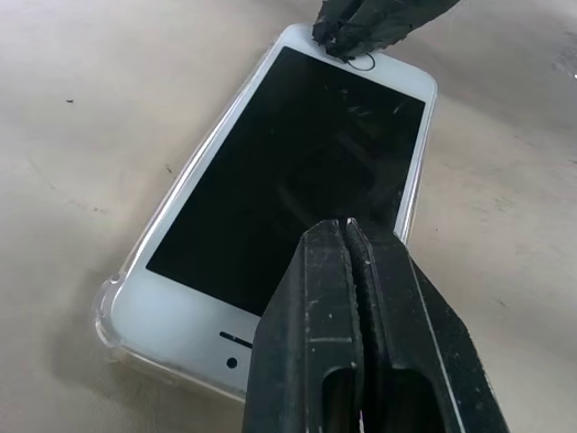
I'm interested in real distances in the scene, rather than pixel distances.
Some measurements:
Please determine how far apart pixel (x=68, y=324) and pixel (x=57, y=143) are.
4.9 cm
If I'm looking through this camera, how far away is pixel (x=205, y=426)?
8.4 cm
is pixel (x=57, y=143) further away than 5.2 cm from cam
yes
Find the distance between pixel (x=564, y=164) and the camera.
15.2 cm
